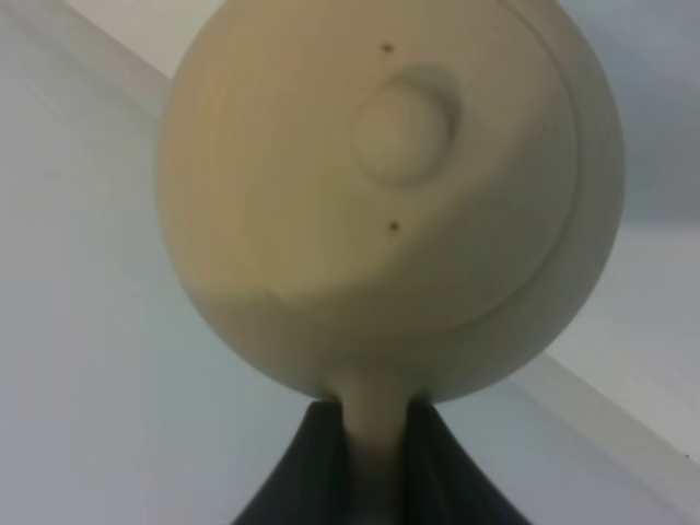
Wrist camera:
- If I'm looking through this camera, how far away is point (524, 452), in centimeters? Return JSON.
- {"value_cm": 38.4}
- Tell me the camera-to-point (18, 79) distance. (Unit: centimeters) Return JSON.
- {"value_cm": 38.9}
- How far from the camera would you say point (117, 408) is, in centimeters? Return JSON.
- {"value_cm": 37.1}
